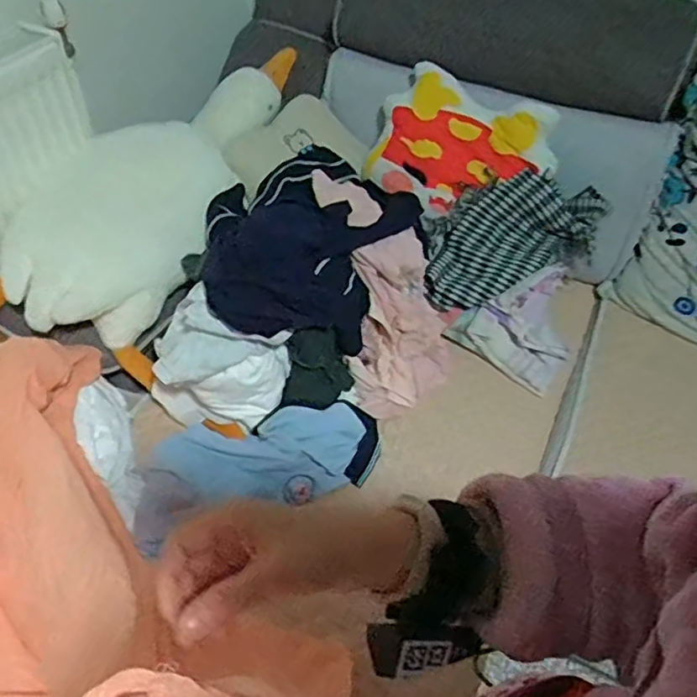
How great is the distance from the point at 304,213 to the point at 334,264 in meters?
0.11

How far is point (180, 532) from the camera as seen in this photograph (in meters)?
0.34

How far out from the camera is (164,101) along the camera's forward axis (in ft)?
6.61

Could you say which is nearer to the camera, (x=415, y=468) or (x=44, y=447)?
(x=44, y=447)

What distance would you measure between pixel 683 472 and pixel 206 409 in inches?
38.62

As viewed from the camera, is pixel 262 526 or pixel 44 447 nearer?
pixel 262 526

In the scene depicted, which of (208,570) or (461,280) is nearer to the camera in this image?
(208,570)

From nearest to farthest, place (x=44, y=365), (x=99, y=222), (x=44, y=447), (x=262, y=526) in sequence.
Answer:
(x=262, y=526) < (x=44, y=447) < (x=44, y=365) < (x=99, y=222)

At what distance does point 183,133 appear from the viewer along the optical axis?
130.9 centimetres

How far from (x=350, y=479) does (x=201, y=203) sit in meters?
0.59

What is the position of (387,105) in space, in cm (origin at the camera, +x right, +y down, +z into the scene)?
(8.9, -55.5, 143.6)

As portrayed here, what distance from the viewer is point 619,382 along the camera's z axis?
50.98 inches

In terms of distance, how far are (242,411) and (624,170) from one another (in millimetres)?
907

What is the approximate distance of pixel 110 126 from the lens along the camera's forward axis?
2.07 meters

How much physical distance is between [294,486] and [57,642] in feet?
1.65

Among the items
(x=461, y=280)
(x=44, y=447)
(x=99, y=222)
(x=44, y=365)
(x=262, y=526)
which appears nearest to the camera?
(x=262, y=526)

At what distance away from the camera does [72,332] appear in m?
1.08

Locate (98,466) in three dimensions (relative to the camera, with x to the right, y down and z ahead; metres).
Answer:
(-0.400, 0.189, 1.008)

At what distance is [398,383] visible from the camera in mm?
1198

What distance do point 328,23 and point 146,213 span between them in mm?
699

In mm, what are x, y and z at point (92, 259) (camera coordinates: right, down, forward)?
(-442, -155, 1087)

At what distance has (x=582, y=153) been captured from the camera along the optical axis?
1276mm

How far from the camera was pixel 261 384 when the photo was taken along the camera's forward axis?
102.9cm
